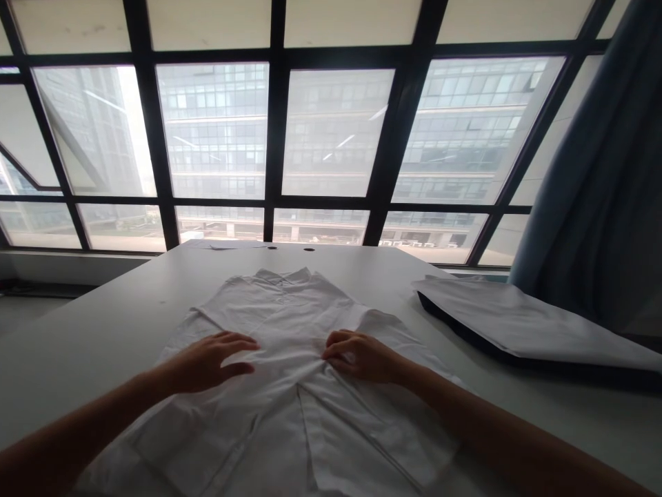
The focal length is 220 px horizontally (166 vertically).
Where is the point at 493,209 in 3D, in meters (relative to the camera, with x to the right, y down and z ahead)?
(1.212, -0.410, 2.234)

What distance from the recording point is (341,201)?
1859mm

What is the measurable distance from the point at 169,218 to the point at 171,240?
0.271 metres

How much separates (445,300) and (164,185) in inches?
74.64

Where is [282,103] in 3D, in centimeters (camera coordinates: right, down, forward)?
(-31.0, -122.5, 138.3)

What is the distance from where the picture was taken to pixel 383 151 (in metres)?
1.674

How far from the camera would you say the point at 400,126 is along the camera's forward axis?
1.676 meters

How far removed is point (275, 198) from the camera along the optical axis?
1585 millimetres

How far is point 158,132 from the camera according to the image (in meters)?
1.267

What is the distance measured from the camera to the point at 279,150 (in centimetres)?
147.7

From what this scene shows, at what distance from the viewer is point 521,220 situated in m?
3.201

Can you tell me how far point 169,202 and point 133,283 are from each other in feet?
4.211

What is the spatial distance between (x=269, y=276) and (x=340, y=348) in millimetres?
409

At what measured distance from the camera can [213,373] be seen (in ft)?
0.862

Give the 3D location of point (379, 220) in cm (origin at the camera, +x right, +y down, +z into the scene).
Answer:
(34.3, -29.2, 192.6)

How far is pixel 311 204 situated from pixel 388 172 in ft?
1.929

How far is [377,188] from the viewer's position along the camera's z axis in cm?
174.7
